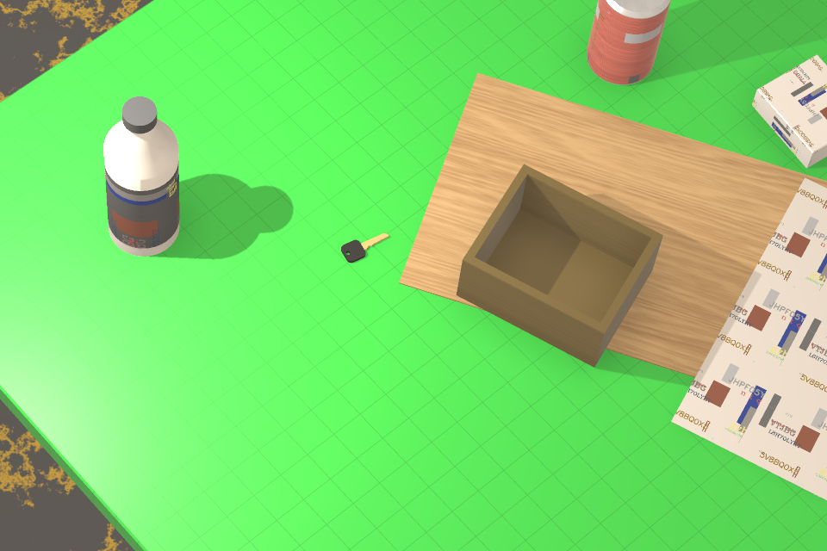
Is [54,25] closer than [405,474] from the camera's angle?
No

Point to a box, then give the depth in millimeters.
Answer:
(798, 109), 2523 millimeters

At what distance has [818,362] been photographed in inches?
95.48

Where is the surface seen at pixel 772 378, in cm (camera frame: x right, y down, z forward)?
(32.7, 9.4, 241.4)

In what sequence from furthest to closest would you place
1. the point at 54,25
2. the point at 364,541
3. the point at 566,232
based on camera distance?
1. the point at 54,25
2. the point at 566,232
3. the point at 364,541

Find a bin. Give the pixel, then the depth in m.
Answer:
(558,265), 2.452 m

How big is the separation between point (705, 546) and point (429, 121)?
19.43 inches

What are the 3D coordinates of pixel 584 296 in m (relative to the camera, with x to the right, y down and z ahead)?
(0.157, 0.019, 2.438)

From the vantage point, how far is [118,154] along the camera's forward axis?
7.558ft

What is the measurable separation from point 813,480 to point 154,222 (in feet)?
2.080

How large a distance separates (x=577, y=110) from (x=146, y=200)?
450mm

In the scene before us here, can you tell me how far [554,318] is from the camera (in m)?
2.372

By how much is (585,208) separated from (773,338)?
8.31 inches

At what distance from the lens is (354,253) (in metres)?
2.445

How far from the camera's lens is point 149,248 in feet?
7.938

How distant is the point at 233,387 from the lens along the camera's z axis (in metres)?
2.373

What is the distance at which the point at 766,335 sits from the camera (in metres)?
2.435

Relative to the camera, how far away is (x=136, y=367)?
237.7 centimetres

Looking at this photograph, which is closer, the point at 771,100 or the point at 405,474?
the point at 405,474
